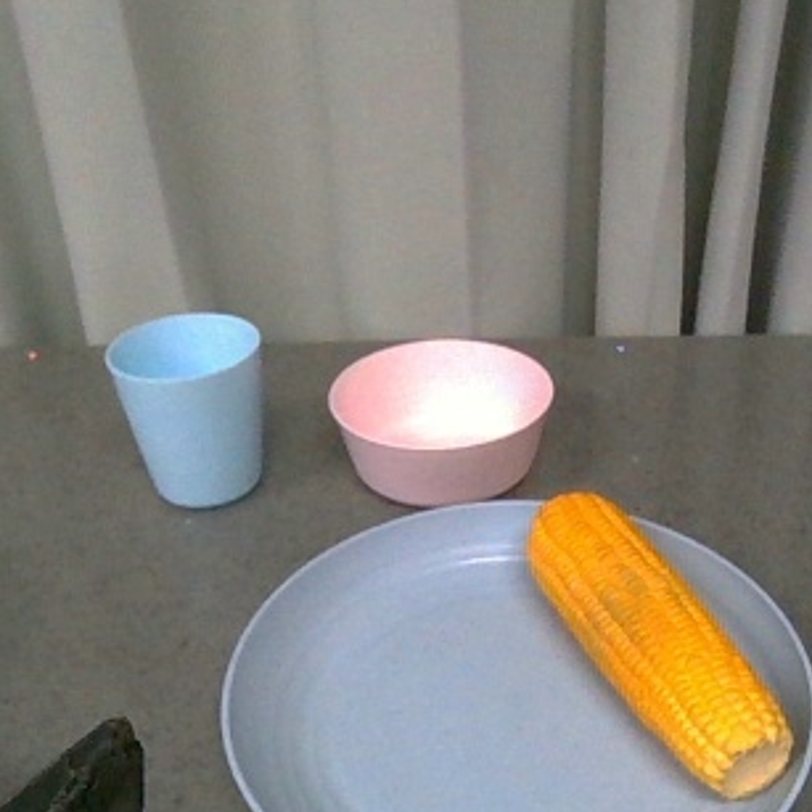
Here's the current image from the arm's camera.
Query: How wide should I open the fingers to get around the corn at column 636, row 614 (centimeters)? Tell me briefly.
Result: The corn at column 636, row 614 measures 4.7 centimeters across.
Query: Please work out how wide the blue cup at column 189, row 443 is. [centimeters] Use a full sentence.
Result: The blue cup at column 189, row 443 has a width of 6.7 centimeters.
Query: What length does the blue cup at column 189, row 443 have (centimeters)? Use a full sentence.
Result: The overall length of the blue cup at column 189, row 443 works out to 10.3 centimeters.
Query: How far is the plate at column 424, row 739 from the blue cup at column 189, row 443 (centimeters)? Use a full sentence.
Result: The estimated distance from the blue cup at column 189, row 443 to the plate at column 424, row 739 is 21.1 centimeters.
